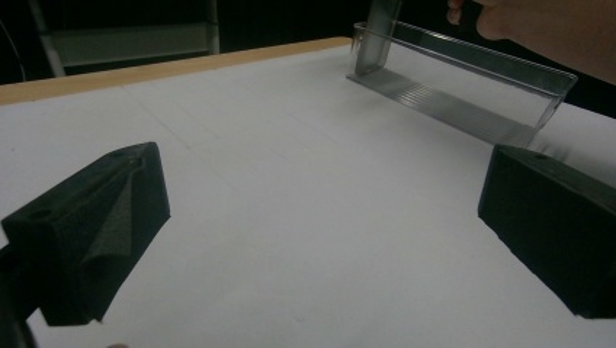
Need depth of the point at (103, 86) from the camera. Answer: roughly 369 mm
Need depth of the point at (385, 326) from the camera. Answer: roughly 174 mm
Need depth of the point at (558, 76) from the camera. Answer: roughly 344 mm
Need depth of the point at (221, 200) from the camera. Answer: roughly 235 mm
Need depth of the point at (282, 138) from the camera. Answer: roughly 315 mm
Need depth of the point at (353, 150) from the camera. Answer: roughly 314 mm
